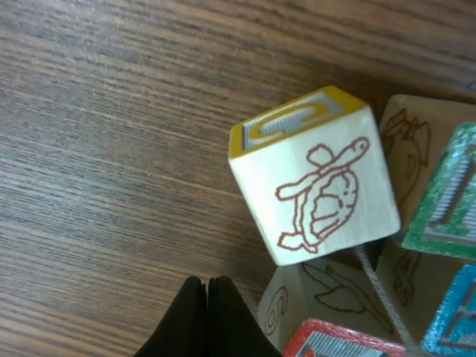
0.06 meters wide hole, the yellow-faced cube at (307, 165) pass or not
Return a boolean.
True

